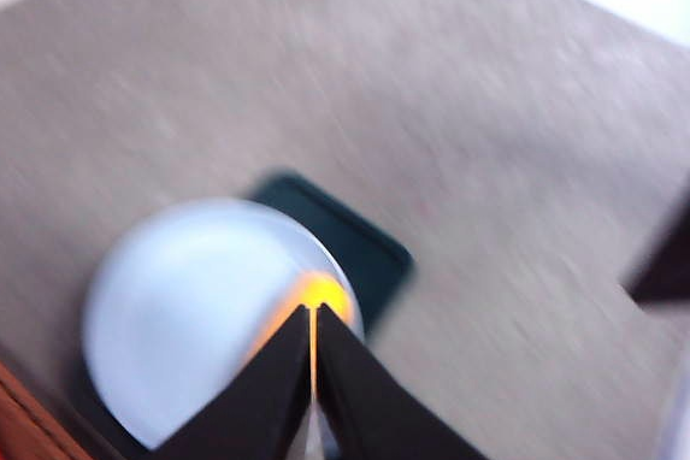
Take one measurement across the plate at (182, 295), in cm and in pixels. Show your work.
Physical span ≈ 20.7 cm
Edges: (91, 376), (302, 226)
Span in the image = √((302 - 91)² + (376 - 226)²) = 259 px
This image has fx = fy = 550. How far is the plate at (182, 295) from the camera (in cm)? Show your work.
Depth = focal length · physical span / span in the image = 550 · 20.7 / 259 = 44.0 cm
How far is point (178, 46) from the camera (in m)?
0.67
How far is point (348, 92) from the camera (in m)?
0.65
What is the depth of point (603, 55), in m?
0.73
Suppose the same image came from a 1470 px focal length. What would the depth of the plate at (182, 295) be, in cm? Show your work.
Depth = focal length · physical span / span in the image = 1470 · 20.7 / 259 = 117.5 cm
